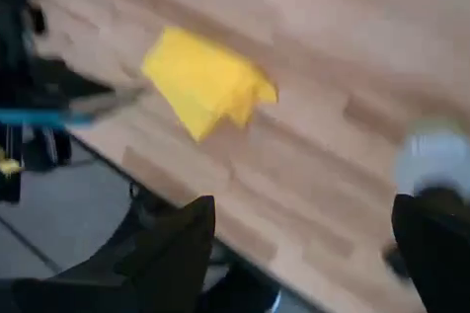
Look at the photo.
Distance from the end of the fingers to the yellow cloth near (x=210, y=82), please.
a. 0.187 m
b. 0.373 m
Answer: b.
